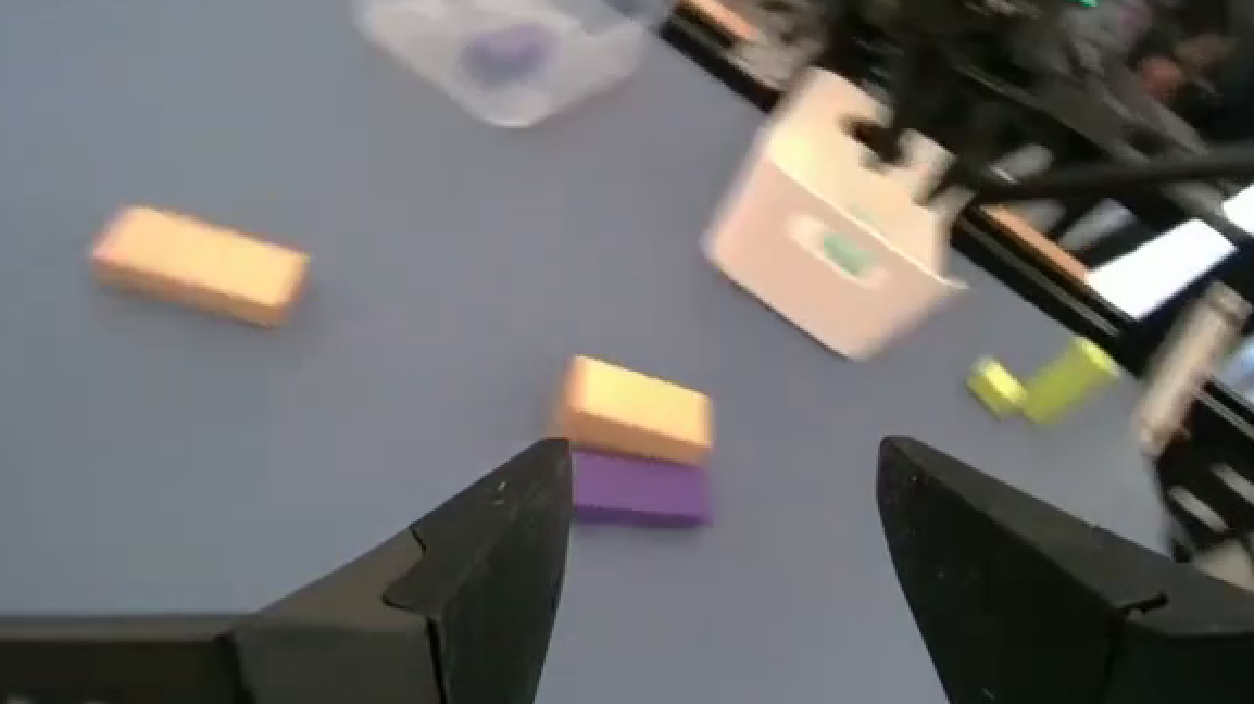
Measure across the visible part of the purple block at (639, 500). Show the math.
Real span ~ 2.6 cm
Endpoints: (638, 524), (642, 459)
Span in the image = sqrt((642 - 638)**2 + (524 - 459)**2) = 65 px
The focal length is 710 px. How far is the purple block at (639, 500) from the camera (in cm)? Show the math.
Distance from the camera = focal length * real span / span in the image = 710 * 2.6 / 65 = 28.4 cm
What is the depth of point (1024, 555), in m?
0.069
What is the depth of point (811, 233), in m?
0.388
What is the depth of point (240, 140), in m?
0.316
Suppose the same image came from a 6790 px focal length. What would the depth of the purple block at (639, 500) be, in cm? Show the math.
Distance from the camera = focal length * real span / span in the image = 6790 * 2.6 / 65 = 271.6 cm
